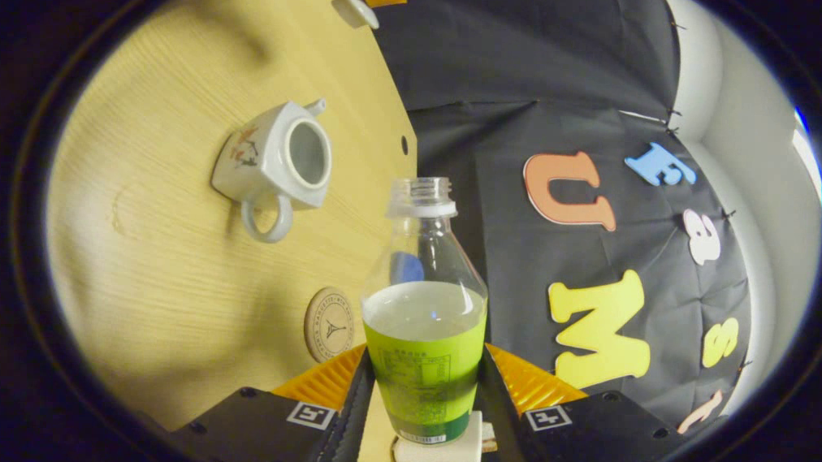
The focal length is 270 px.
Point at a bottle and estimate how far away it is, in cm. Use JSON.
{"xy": [424, 296], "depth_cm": 10.0}
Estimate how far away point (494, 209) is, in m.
0.710
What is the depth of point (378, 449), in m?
0.282
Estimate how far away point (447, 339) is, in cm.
9.8
